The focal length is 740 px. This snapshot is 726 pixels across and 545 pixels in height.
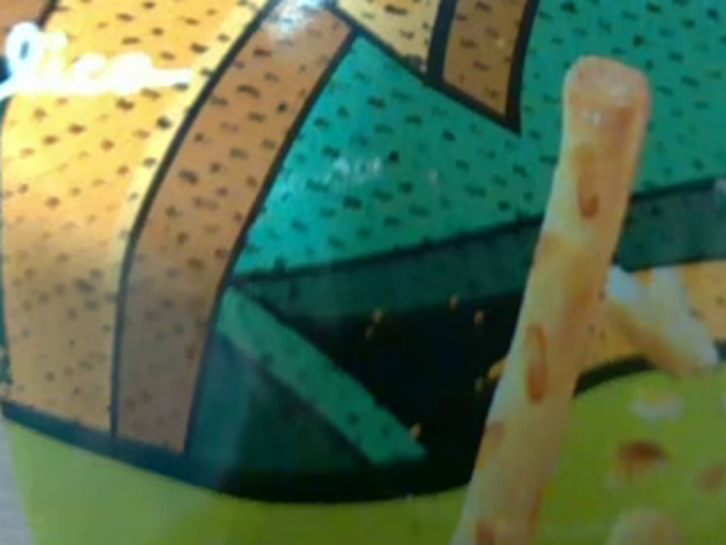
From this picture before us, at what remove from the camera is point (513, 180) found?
4.9 cm

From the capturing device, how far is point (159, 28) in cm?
5.0

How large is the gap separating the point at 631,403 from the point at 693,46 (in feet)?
0.081

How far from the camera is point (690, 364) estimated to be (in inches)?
1.99

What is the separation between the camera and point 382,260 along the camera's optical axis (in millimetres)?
50

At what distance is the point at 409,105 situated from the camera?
49mm

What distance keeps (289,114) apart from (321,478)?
26 millimetres

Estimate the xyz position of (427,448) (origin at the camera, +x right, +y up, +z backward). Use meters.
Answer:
(0.005, -0.013, -0.052)

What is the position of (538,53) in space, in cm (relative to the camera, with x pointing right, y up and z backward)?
(1.2, 1.4, -4.8)

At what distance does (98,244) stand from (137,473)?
0.017 meters

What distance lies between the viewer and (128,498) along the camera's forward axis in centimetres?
5.6

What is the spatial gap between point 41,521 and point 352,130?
0.129 feet

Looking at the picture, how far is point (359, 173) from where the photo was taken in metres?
0.049

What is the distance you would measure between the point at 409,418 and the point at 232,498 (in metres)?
0.015

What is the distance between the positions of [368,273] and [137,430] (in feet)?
0.069

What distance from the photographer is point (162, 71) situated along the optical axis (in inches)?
1.98

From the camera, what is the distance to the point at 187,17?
0.050m

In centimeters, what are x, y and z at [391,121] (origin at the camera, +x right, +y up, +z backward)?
(0.2, 1.0, -4.9)
